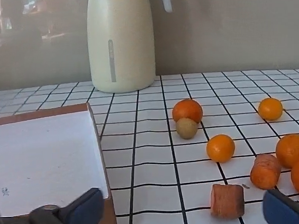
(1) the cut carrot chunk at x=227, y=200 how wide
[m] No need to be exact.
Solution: 0.03 m
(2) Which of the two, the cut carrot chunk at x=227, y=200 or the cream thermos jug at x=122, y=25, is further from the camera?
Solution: The cream thermos jug
